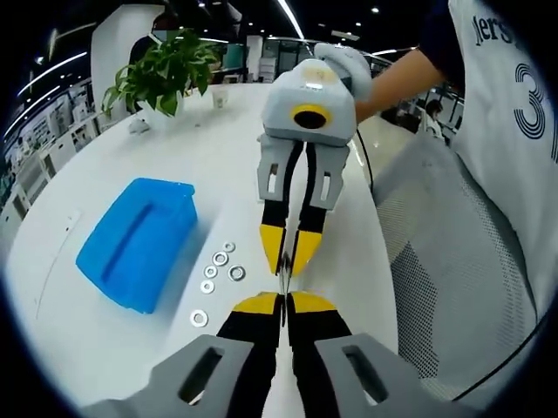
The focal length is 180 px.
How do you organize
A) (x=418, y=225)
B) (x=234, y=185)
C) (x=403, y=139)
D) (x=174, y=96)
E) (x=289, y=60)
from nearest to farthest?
(x=418, y=225), (x=234, y=185), (x=174, y=96), (x=403, y=139), (x=289, y=60)

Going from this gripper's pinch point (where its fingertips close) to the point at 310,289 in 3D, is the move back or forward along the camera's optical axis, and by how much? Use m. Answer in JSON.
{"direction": "forward", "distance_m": 0.071}

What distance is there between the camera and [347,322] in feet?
0.524

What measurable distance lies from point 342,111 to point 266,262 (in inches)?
6.82

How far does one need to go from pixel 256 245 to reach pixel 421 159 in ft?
0.969

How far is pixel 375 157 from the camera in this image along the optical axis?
225.8cm

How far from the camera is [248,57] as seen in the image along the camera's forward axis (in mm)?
1258

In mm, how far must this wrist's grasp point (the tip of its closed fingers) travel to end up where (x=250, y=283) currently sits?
84

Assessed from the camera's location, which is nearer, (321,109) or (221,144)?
(321,109)

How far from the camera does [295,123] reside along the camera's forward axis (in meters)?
0.125

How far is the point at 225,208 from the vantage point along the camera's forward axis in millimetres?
263

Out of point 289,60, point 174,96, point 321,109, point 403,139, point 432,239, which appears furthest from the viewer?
point 289,60

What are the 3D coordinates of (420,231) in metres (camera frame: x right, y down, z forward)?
(0.205, 0.032, 0.215)

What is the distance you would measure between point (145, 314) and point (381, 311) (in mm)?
269

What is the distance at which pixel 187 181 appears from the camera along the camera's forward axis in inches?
11.88

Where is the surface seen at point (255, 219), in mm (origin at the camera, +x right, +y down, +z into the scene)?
(-38, 13, 254)

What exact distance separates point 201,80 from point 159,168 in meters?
0.313

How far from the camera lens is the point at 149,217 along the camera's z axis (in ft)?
0.759

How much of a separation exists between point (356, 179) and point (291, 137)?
0.244 metres

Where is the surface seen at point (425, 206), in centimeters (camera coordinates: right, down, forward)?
(21.7, -0.5, 21.6)

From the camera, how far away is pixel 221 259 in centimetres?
20.4

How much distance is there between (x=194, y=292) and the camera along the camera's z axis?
170 mm

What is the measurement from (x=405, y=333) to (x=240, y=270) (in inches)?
9.30

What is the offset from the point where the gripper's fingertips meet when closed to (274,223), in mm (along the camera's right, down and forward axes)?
(-10, -47, 43)

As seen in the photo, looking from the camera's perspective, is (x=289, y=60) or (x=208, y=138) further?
(x=289, y=60)

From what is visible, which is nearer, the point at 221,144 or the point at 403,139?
the point at 221,144

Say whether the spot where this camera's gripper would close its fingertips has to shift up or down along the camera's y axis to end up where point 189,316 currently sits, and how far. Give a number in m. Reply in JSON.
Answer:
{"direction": "down", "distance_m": 0.052}
